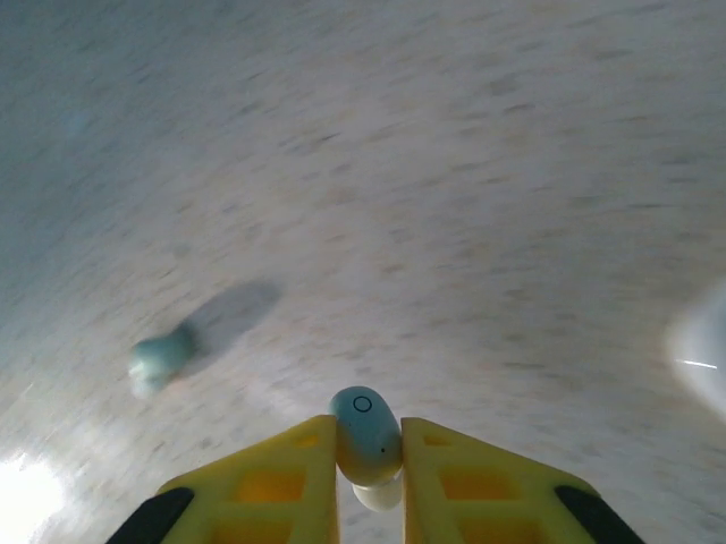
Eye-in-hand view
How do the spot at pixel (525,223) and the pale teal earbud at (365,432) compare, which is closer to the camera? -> pale teal earbud at (365,432)
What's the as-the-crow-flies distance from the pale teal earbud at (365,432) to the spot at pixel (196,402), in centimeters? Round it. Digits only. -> 10
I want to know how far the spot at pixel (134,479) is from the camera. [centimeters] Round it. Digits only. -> 18
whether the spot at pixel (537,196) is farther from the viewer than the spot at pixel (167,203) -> no
